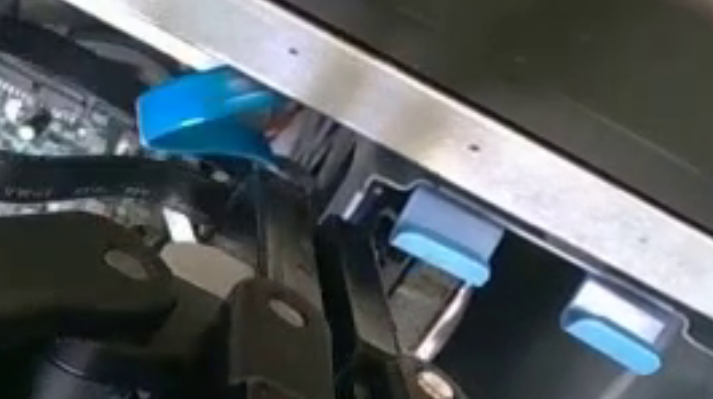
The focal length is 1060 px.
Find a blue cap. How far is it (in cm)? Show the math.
Location: (210, 119)
Opposite edges: (138, 107), (271, 120)
Span in the image = √((271 − 138)² + (120 − 107)²) = 134 px
True span ≈ 2.0 cm
Depth = focal length × true span ÷ span in the image = 1060 × 2.0 ÷ 134 = 15.8 cm
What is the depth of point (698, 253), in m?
0.149
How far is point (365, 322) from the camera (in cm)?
13.3
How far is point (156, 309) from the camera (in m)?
0.108
